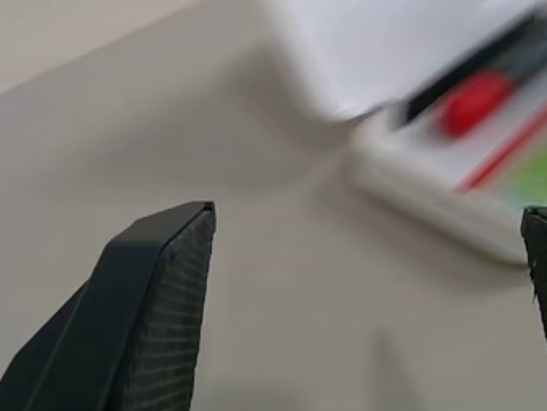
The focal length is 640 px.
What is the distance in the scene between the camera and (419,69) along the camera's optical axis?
0.261 metres

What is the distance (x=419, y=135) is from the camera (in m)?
0.239

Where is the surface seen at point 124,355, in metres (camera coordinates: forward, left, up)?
(0.064, 0.015, -0.015)

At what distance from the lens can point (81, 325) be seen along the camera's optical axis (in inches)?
2.65

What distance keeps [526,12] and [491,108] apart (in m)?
0.081

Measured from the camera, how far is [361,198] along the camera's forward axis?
240 mm

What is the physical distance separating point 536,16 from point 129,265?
0.282m

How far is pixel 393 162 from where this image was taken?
0.228m

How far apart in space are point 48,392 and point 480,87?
8.99 inches

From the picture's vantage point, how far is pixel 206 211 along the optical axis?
9.7cm

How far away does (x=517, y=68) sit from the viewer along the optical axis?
265 millimetres

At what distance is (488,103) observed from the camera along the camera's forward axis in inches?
9.69

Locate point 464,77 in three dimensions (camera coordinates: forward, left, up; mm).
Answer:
(266, -82, 55)

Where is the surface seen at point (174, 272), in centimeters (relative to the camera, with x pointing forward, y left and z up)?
(7.8, 1.2, -0.8)

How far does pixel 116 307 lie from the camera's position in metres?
0.069

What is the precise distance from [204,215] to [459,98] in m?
0.179
